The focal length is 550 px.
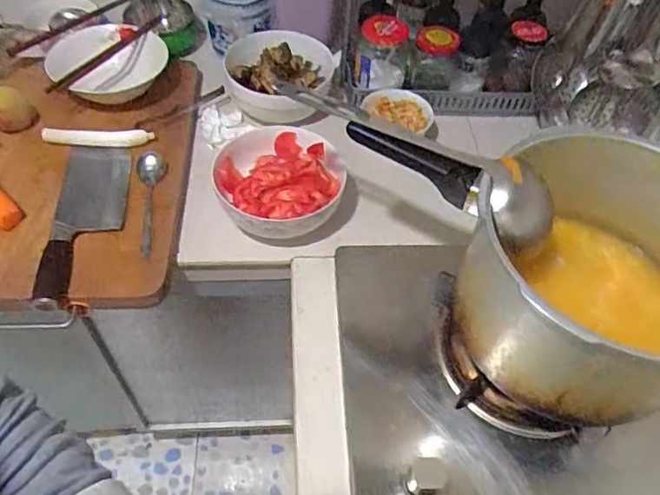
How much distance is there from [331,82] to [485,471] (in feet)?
2.099

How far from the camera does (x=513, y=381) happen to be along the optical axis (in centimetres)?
51.3

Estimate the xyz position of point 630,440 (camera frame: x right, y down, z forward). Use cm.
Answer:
(31.4, 20.2, 57.7)

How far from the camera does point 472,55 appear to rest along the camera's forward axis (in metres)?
0.913

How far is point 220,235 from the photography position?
0.731 metres

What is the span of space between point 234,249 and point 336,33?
1.823 feet

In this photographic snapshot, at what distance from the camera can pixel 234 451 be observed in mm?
1353

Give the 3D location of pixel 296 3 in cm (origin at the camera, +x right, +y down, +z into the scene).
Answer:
(-6.1, -44.4, 100.5)

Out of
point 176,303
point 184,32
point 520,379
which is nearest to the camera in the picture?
point 520,379

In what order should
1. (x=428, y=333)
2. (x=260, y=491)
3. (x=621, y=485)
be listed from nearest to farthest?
(x=621, y=485) → (x=428, y=333) → (x=260, y=491)

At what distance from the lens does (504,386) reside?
1.725 ft

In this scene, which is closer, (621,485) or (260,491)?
(621,485)

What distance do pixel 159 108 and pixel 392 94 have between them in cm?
36.9

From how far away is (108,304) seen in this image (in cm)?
66.0

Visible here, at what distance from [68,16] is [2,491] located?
37.12 inches

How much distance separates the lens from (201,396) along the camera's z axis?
44.67 inches

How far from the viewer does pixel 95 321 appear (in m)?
0.878

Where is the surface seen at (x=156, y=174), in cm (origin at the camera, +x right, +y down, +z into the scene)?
(-24.1, -10.2, 76.8)

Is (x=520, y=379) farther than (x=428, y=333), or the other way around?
(x=428, y=333)

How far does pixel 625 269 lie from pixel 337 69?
0.556 meters

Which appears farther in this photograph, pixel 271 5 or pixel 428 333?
pixel 271 5

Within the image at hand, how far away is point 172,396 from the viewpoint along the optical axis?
1.126m

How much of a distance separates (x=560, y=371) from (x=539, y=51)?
1.965 ft
